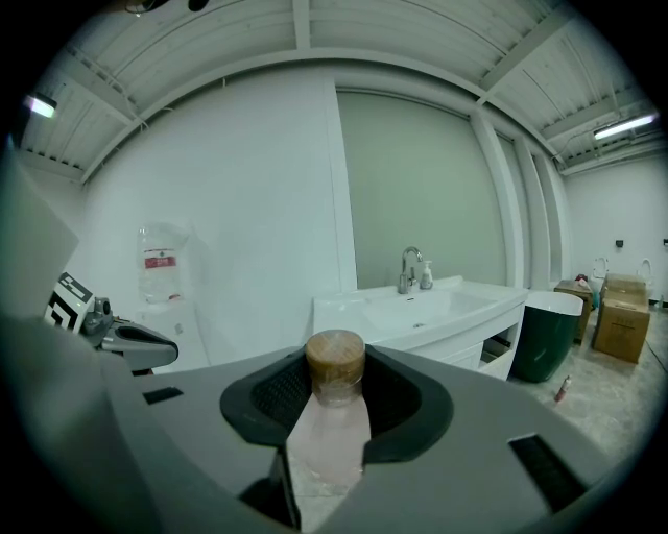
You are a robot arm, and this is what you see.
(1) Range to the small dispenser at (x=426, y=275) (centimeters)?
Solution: 84.9
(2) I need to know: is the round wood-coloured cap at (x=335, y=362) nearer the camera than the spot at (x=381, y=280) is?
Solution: Yep
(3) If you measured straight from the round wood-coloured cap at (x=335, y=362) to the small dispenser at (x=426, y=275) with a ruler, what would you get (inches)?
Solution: 36.8
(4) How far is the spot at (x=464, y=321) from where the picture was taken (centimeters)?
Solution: 40.7
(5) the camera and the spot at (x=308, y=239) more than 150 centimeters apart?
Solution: Nope
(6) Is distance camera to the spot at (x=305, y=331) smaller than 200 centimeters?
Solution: Yep
